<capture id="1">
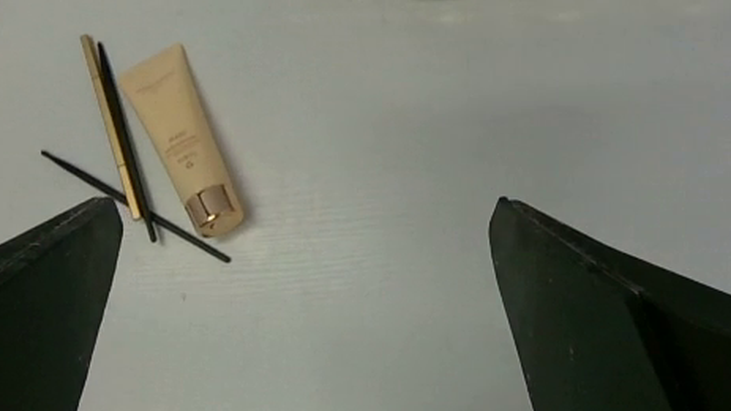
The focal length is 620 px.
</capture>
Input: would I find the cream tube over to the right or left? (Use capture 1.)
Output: left
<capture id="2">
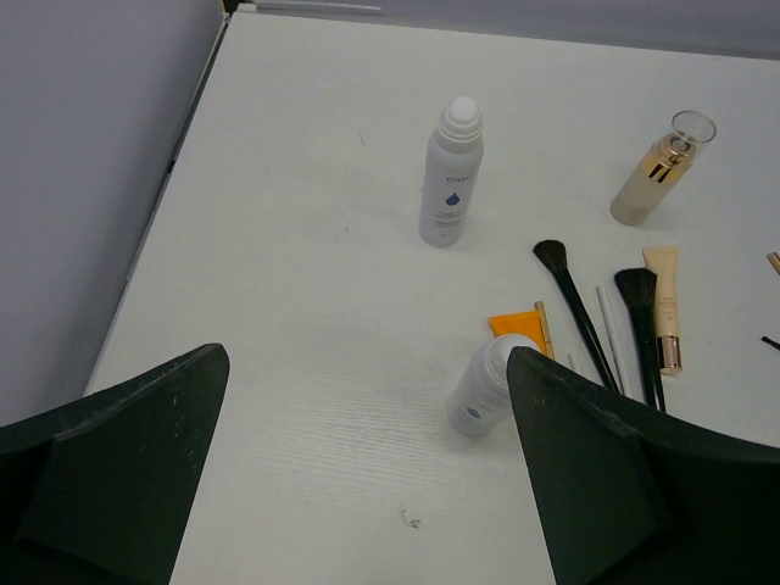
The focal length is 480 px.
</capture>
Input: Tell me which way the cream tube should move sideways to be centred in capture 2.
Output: left
